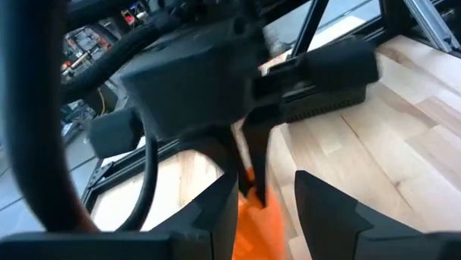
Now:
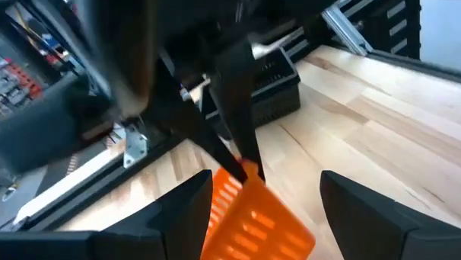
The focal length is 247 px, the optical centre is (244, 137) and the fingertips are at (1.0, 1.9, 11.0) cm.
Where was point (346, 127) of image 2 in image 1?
[410, 128]
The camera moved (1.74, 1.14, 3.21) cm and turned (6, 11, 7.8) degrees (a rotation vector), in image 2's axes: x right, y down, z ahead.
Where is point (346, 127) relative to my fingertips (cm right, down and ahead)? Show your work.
In image 1: (410, 128)
Lens distortion: small
Without the rotation = (410, 128) rotated by (-6, -11, -7.8) degrees = (347, 136)
Shift in y = 136 - 127 = 9 px, too small to triangulate
Depth ≈ 31.2 cm
Right of the camera = (x - centre x) * depth / focal length = (346 - 244) * 31.2 / 247 = 12.9 cm
Down from the camera = (y - centre y) * depth / focal length = (127 - 137) * 31.2 / 247 = -1.3 cm
From the fingertips = (right, down, depth) - fingertips = (12.9, -1.3, 31.2) - (1.0, 1.9, 11.0) = (11.9, -3.2, 20.2) cm
Between the fingers? no
